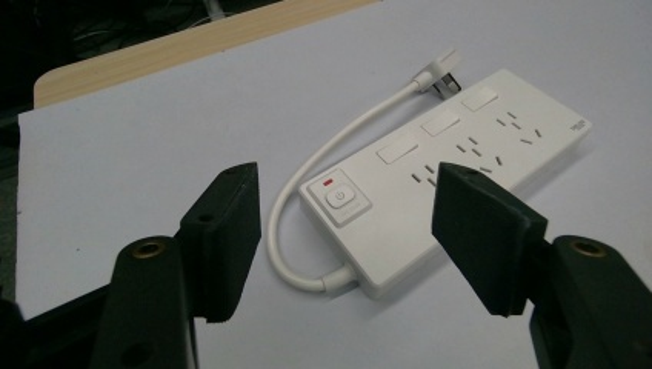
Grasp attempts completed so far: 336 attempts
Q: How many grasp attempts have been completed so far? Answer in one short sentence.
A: 336 grasp attempts have been completed so far.
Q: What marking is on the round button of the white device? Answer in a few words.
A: A power symbol
Q: I want to know how far the point at (197, 188) is from the camera. Round it.
A: 26 cm
Q: Need depth of the plug at (440, 74) from the camera. Round it.
A: 28 cm
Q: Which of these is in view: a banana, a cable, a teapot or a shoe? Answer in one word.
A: Cable
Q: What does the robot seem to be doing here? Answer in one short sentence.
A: The open gripper seems to be getting ready to grasp the power strip.
